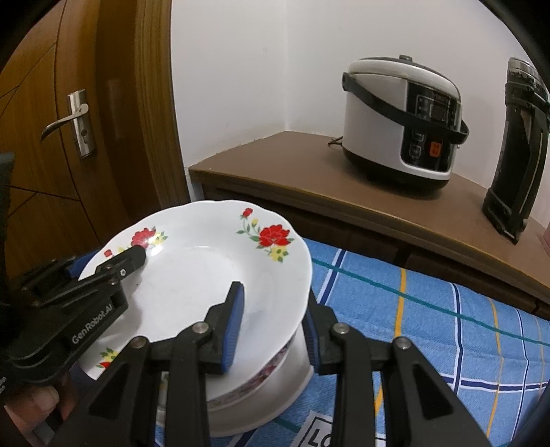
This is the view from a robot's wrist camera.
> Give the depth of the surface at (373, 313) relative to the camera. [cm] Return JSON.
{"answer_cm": 16.8}
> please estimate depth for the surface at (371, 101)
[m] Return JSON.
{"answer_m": 0.211}
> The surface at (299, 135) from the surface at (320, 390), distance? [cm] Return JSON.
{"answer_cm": 59.4}
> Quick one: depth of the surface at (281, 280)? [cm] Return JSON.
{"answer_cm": 12.3}
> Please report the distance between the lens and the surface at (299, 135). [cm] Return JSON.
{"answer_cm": 55.4}
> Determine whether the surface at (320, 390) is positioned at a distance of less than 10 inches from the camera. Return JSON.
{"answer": true}
